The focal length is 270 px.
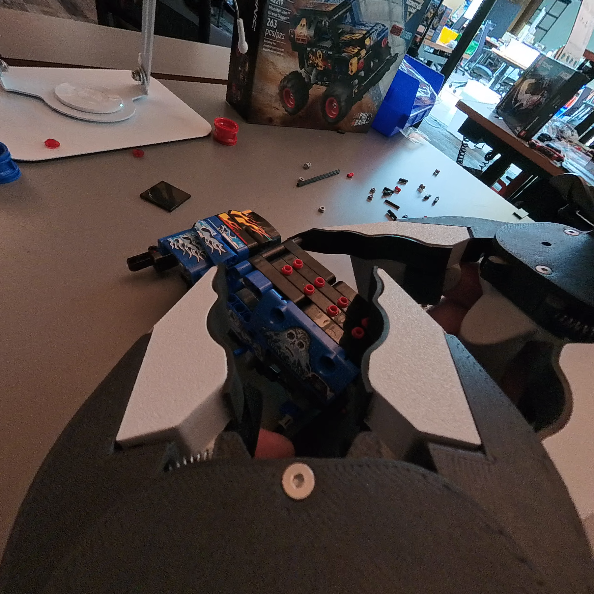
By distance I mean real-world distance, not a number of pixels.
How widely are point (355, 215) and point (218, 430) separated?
0.33m

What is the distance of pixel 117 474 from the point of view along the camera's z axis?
0.05 metres

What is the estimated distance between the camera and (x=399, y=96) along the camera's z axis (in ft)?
1.63

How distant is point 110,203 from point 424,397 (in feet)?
0.93

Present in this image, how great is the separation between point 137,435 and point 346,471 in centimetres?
4.7

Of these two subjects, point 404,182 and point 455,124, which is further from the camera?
point 455,124

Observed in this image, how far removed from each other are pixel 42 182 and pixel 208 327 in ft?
0.84

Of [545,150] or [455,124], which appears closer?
[545,150]

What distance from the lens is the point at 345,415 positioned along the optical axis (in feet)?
0.49

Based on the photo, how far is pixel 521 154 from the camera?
1.26m

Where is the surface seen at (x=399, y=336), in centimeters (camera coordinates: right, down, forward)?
(3.4, 1.3, 8.8)

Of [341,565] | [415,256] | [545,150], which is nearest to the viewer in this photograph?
[341,565]

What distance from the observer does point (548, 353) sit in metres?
0.09

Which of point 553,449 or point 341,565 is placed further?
point 553,449

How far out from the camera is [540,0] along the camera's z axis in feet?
12.97

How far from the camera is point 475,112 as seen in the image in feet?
4.30

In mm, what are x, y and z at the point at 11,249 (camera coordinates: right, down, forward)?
(-200, -33, 189)

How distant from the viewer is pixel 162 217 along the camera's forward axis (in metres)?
0.25

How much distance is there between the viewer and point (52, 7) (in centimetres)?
207.9

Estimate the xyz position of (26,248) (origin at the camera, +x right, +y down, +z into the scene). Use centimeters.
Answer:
(-19.3, -3.5, 19.3)

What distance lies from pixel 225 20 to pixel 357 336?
4.35 meters

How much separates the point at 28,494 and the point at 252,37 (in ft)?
1.52

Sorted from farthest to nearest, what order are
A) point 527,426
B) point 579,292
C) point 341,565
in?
1. point 579,292
2. point 527,426
3. point 341,565
